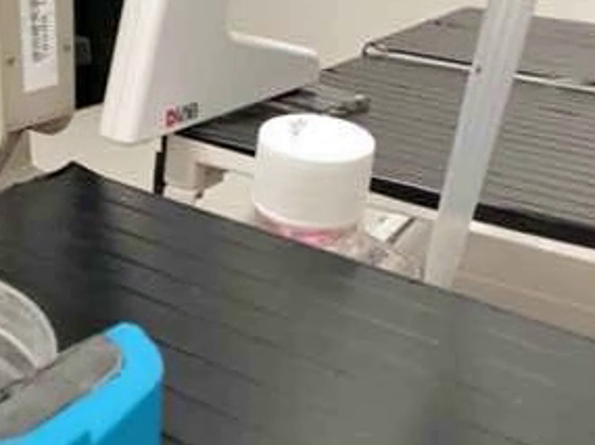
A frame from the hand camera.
distance camera the spot at 451,320
Reply in plain English. -> Roughly 26.0 centimetres.
distance camera the spot at 172,149
Reply in plain English. -> Roughly 38.7 centimetres.
distance camera the spot at 533,203
Reply in plain English. -> Roughly 34.4 centimetres.
distance camera the spot at 82,270
Reply in plain English. -> Roughly 26.8 centimetres.
